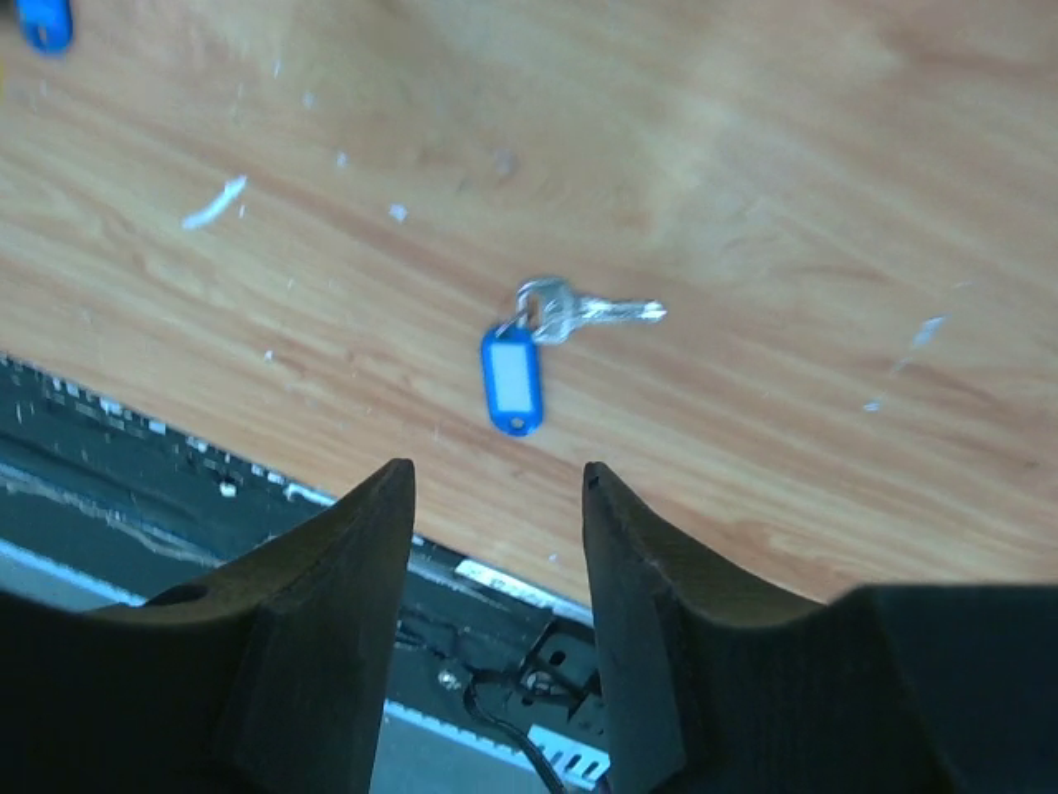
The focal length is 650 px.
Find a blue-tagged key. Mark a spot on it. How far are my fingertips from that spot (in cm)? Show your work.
Where the fingertips would meet: pixel (496, 477), depth ~ 14.9 cm
Blue-tagged key: pixel (508, 351), depth ~ 24.5 cm
Forward = object depth - fingertip depth = 24.5 - 14.9 = 9.6 cm
Right of the fingertips ~ 0.0 cm
Down from the fingertips ~ -3.5 cm
Total distance = sqrt(forward**2 + right**2 + down**2) = sqrt(9.6**2 + 0.0**2 + (-3.5)**2) = 10.2 cm
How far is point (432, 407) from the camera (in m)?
0.267
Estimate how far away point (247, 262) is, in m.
0.250
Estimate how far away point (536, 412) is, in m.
0.256
